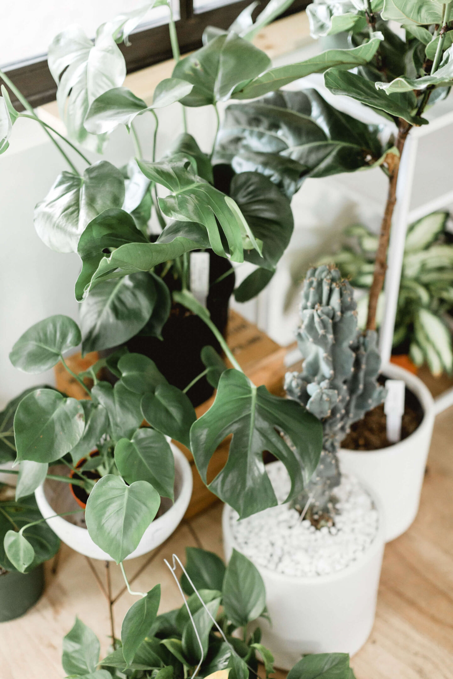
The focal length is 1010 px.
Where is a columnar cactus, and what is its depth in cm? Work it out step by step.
Pixel: (331, 375)
Endpoints: (327, 522), (335, 269)
Span in pixels = √((335 - 327)² + (522 - 269)²) = 253 px
Actual span ≈ 29.1 cm
Depth = focal length · actual span / span in pixels = 1010 · 29.1 / 253 = 116.2 cm
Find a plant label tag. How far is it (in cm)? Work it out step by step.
Pixel: (394, 408)
Endpoints: (393, 443), (395, 379)
Span in pixels = √((395 - 393)² + (443 - 379)²) = 64 px
Actual span ≈ 8.3 cm
Depth = focal length · actual span / span in pixels = 1010 · 8.3 / 64 = 131.0 cm
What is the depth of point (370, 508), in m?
1.291
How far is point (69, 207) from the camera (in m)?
1.020
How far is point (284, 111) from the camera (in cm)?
119.5
